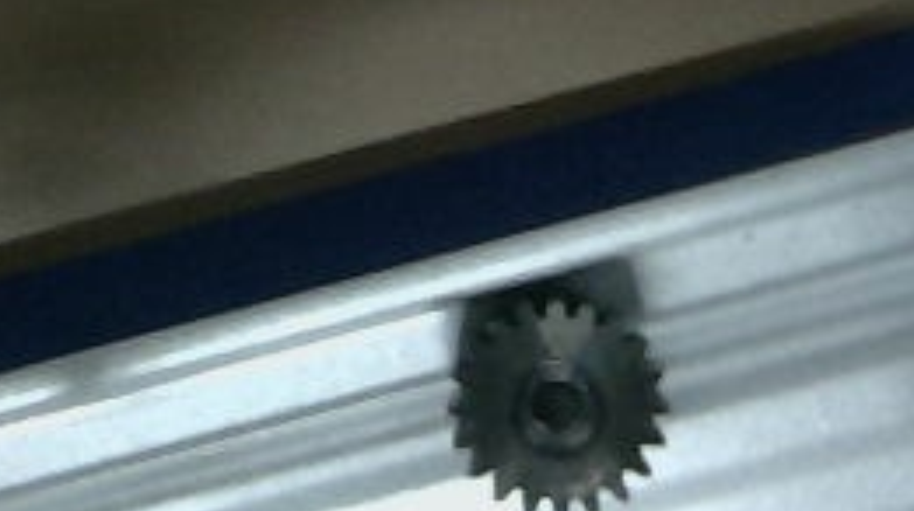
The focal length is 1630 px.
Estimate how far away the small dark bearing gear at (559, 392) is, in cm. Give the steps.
True span ≈ 2.0 cm
Endpoints: (548, 497), (571, 291)
Apparent span = √((571 − 548)² + (497 − 291)²) = 207 px
Distance from the camera = focal length × true span / apparent span = 1630 × 2.0 / 207 = 15.7 cm
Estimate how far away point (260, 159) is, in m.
0.168
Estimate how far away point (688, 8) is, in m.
0.166
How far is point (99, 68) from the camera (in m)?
0.166
